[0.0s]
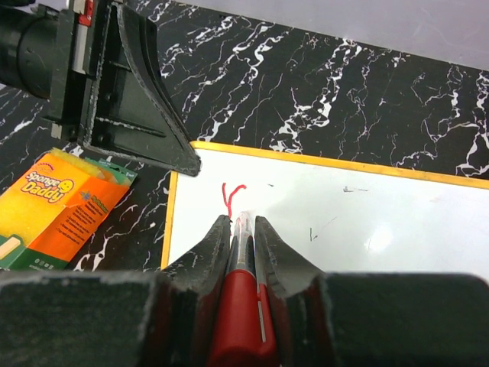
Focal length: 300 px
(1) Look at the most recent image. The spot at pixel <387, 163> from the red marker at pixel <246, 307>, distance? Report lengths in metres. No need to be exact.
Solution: 0.36 meters.
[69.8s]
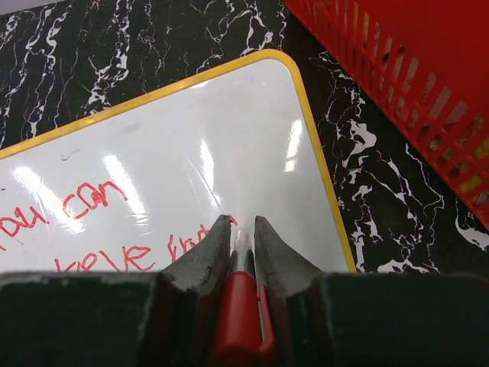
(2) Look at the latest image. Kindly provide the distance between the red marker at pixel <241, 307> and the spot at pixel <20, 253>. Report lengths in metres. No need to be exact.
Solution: 0.23 meters.
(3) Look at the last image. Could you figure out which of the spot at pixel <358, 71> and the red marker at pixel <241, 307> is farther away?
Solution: The spot at pixel <358, 71>.
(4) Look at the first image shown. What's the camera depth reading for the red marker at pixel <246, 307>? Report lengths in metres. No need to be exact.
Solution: 0.08 meters.
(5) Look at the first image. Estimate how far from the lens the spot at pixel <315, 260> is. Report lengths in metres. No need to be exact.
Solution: 0.21 meters.
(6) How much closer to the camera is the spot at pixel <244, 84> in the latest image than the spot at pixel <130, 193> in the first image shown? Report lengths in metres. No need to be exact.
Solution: 0.19 meters.
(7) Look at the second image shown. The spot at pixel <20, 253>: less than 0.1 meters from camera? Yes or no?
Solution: No.
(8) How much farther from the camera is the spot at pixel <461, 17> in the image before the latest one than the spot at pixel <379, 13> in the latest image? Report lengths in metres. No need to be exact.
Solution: 0.20 meters.
